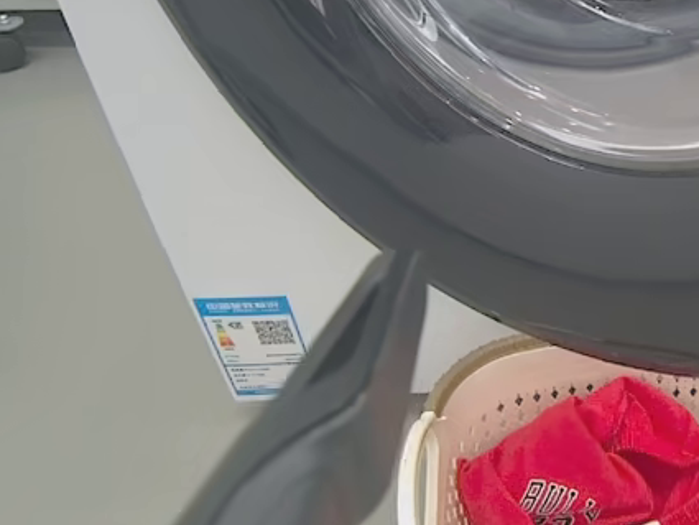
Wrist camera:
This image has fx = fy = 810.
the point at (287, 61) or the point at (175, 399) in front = The point at (287, 61)
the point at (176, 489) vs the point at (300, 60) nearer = The point at (300, 60)
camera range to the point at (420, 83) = 0.41 m
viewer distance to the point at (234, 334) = 0.61 m
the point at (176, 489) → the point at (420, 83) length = 0.35 m
